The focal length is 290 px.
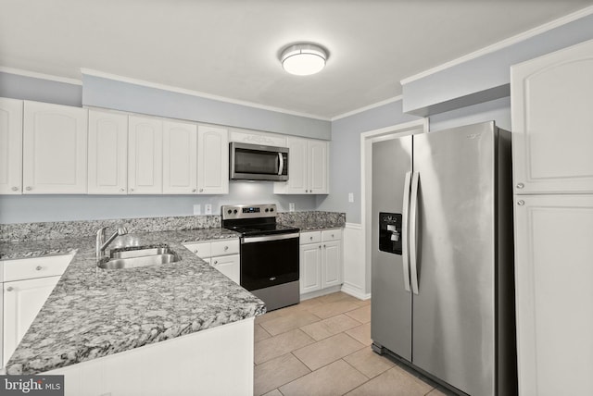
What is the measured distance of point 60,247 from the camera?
231 centimetres

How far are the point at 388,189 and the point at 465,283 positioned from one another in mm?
855

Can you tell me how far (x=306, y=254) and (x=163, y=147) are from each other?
2.06m

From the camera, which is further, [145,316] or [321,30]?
[321,30]

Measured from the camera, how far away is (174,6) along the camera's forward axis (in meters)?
1.74

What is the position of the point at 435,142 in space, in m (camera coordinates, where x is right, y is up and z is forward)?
(0.97, 0.38, 2.04)

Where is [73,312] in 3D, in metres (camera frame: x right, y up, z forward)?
(-0.75, -0.38, 0.99)

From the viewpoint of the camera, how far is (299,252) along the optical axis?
3.63 meters

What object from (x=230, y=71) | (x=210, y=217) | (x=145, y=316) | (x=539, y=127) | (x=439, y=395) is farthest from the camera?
(x=210, y=217)

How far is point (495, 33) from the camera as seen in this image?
80.0 inches

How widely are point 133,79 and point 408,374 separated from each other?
11.4 feet

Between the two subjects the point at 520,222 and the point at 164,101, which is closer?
the point at 520,222

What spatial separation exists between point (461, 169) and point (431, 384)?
1.52 m

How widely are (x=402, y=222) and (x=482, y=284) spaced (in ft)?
2.04

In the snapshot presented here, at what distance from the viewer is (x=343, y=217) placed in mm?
4090

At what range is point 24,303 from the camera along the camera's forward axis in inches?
84.0

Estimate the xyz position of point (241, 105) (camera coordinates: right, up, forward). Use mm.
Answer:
(-660, 1115, 3514)

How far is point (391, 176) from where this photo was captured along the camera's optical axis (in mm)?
2330

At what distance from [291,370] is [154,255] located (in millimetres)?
1342

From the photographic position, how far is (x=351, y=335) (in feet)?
9.14

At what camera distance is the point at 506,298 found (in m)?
1.82

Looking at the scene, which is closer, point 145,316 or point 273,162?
point 145,316

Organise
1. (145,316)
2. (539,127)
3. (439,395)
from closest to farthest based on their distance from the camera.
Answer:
(145,316)
(539,127)
(439,395)
